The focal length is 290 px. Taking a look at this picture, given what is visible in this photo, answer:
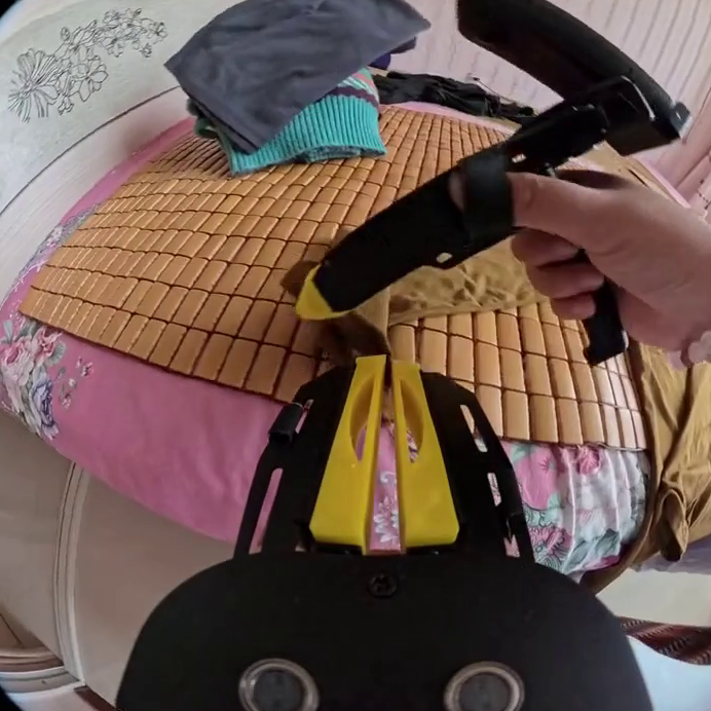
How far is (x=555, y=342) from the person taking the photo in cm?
27.3

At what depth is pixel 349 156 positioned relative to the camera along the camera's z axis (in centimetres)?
44.6

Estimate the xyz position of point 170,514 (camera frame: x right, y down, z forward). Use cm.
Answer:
(-16.3, 13.2, 20.0)

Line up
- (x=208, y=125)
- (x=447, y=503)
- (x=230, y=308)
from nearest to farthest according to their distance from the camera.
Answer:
(x=447, y=503)
(x=230, y=308)
(x=208, y=125)

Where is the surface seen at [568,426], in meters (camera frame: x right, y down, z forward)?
(0.202, 0.069, 0.223)

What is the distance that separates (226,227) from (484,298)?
33.0 cm

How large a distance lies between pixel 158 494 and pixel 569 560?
1.233ft

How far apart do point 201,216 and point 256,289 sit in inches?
7.22

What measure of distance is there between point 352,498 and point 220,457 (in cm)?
18.9

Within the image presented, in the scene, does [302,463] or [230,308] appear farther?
[230,308]

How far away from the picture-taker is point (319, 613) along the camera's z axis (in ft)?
0.133

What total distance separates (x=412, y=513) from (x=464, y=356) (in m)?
0.221

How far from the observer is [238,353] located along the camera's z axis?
0.826 feet

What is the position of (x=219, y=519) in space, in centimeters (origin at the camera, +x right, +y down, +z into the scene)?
(-11.2, 12.8, 19.8)

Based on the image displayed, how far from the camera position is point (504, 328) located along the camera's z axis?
27.9 centimetres

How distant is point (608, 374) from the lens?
25.2 centimetres

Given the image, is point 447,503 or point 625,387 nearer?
point 447,503

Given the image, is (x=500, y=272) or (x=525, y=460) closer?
(x=525, y=460)

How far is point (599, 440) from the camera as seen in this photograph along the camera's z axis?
212mm

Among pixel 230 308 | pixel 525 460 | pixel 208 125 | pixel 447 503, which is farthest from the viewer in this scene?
pixel 208 125

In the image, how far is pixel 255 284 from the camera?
291mm

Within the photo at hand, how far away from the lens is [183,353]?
25.0 cm

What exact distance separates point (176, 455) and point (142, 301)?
0.180 meters
